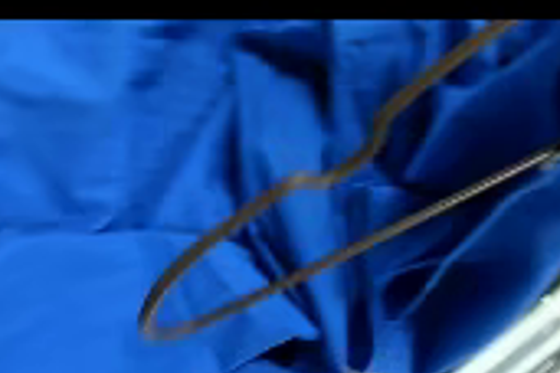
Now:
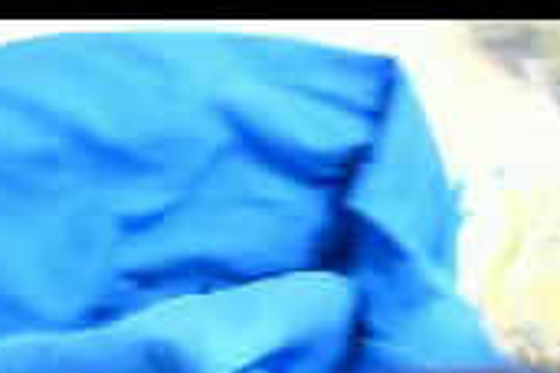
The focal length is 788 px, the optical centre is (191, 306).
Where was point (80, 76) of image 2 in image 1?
out of view
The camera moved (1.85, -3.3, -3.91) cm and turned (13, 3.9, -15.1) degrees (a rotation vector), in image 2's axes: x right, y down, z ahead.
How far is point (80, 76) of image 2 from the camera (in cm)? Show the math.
Same point in image 1: out of view, so can't triangulate
Depth by eye ≈ 47.7 cm
